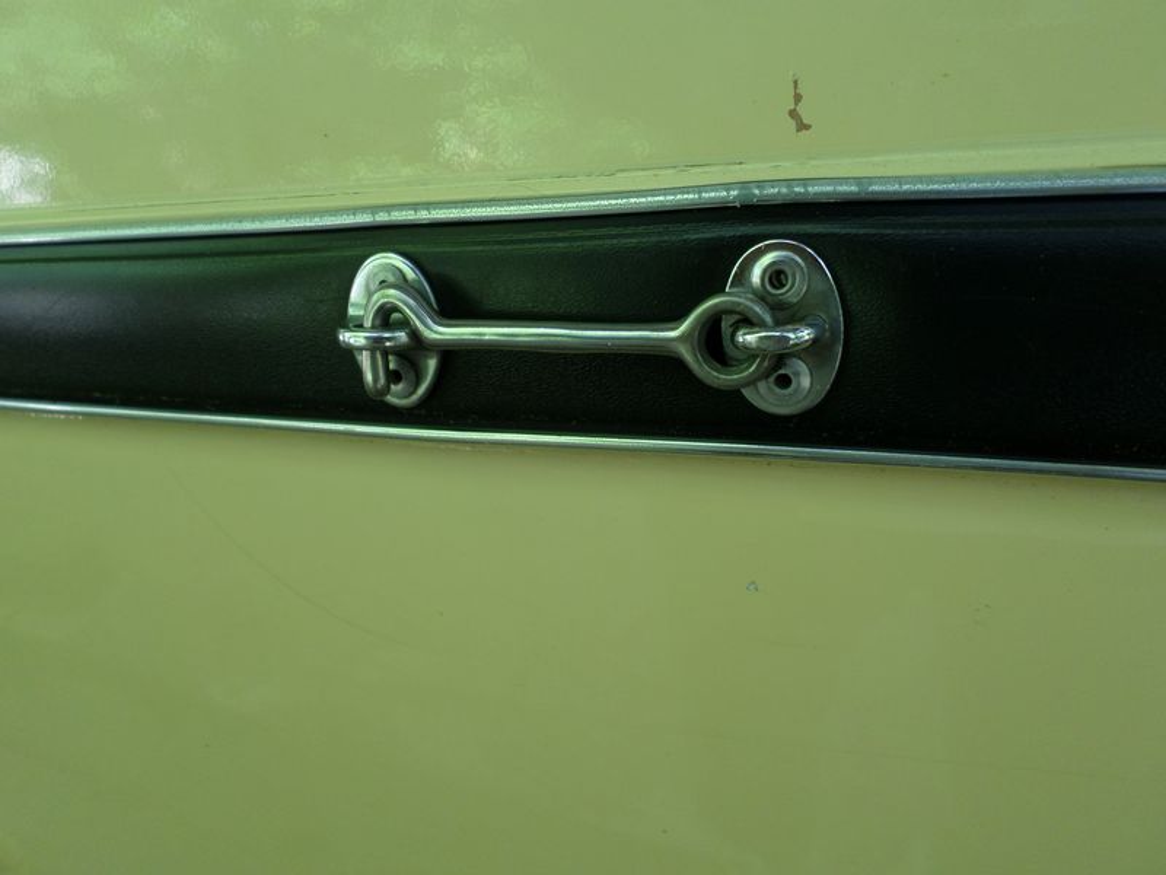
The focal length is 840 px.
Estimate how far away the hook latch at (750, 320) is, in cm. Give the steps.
Endpoints: (340, 330), (843, 326)
Physical size ~ 11.6 cm
Apparent size = sqrt((843 - 340)**2 + (330 - 326)**2) = 503 px
Depth = focal length * physical size / apparent size = 840 * 11.6 / 503 = 19.4 cm
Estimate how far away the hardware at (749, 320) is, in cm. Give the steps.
Endpoints: (339, 330), (843, 327)
Physical size ~ 11.7 cm
Apparent size = sqrt((843 - 339)**2 + (330 - 327)**2) = 504 px
Depth = focal length * physical size / apparent size = 840 * 11.7 / 504 = 19.5 cm
